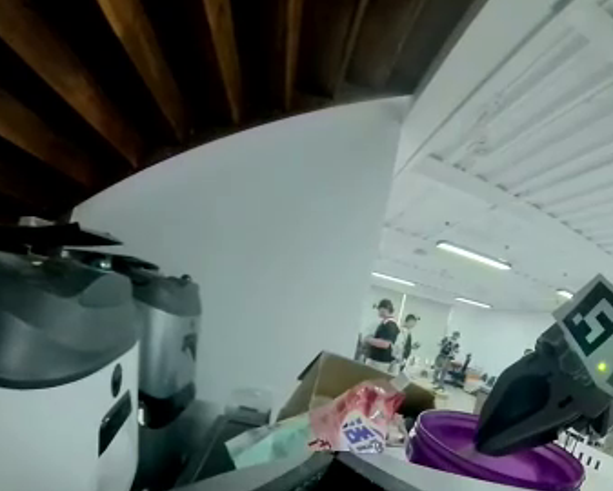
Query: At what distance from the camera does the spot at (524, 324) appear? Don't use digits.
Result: Four hundred forty-two centimetres
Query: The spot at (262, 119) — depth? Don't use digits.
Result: One hundred forty-eight centimetres
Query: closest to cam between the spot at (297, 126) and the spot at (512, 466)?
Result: The spot at (512, 466)
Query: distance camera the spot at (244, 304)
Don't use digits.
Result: One hundred thirty-five centimetres
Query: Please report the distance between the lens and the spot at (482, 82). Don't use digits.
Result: One hundred twenty-two centimetres
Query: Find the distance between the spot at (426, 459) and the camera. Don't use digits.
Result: Sixteen centimetres
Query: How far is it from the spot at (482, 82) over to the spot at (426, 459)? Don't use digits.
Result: One hundred sixty-seven centimetres
